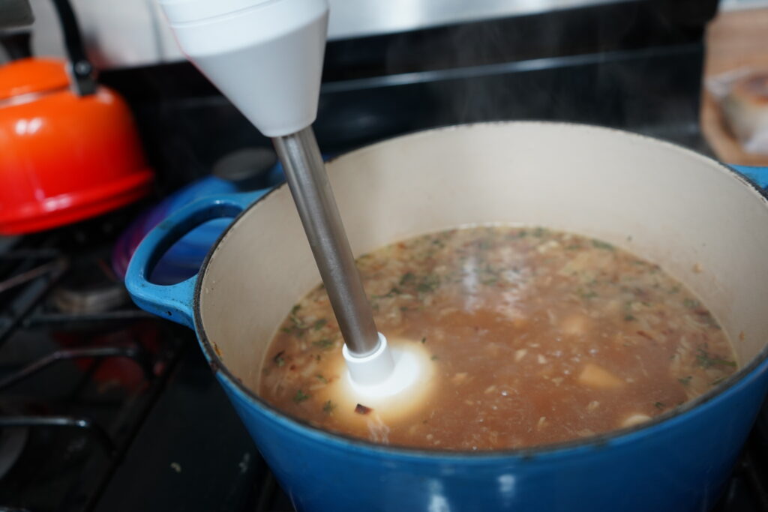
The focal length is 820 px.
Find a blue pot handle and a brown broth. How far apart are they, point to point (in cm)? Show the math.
Blue pot handle: at (162, 242), depth ≈ 44.7 cm
Brown broth: at (508, 342), depth ≈ 48.2 cm
Gap in the image plane ≈ 20.3 cm
Depth gap = 48.2 − 44.7 = 3.5 cm
Distance = √(gap in the image plane² + depth gap²) = √(20.3² + 3.5²) = 20.6 cm
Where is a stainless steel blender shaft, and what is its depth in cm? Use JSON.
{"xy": [327, 238], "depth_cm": 37.4}
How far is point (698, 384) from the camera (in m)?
0.444
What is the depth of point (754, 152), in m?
0.632
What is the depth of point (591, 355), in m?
0.466
